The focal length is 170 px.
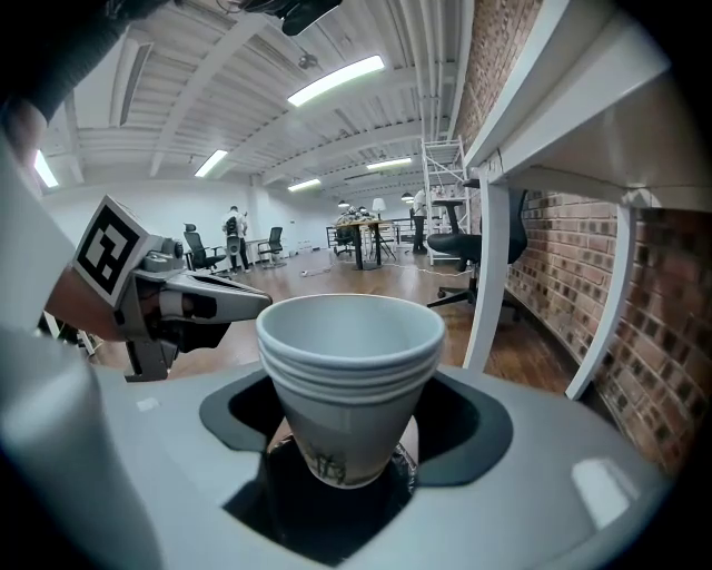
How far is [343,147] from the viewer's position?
3249mm

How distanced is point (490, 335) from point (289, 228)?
576.8 centimetres

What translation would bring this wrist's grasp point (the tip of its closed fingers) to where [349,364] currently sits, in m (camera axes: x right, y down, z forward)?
(0.006, -0.024, -0.053)

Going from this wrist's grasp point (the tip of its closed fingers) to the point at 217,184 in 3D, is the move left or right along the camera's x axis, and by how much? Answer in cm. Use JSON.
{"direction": "left", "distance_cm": 345.1}

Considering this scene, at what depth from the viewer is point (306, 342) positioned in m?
0.104

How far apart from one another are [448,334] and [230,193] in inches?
211.12

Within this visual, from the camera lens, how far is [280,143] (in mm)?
2926

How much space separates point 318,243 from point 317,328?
617.5 cm

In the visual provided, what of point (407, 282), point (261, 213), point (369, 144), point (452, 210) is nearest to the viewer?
point (452, 210)

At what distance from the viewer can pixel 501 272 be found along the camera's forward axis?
0.288 meters

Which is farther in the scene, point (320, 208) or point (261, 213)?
point (320, 208)

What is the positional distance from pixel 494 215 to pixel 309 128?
152.21 inches

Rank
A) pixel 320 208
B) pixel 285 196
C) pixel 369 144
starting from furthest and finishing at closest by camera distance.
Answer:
pixel 320 208, pixel 285 196, pixel 369 144

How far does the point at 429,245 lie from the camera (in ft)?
3.402

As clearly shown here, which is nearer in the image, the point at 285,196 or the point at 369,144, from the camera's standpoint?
the point at 369,144

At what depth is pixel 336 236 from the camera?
4.464m

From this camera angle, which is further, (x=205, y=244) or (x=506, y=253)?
(x=205, y=244)

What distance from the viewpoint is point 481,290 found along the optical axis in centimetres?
33.9

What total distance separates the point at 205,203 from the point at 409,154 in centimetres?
546.3

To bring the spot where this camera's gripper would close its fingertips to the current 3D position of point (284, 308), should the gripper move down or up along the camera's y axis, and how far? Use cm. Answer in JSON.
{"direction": "up", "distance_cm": 3.5}

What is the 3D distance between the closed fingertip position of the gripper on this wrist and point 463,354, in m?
0.820

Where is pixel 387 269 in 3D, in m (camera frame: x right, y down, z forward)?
(0.493, -0.124, 2.409)

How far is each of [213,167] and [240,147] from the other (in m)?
1.061

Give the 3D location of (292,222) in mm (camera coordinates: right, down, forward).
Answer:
(-2064, -1889, 5302)

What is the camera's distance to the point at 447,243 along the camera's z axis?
802mm

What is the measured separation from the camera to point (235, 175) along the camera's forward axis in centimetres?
362.0

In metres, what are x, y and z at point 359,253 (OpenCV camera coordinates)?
(0.094, -0.385, 2.542)
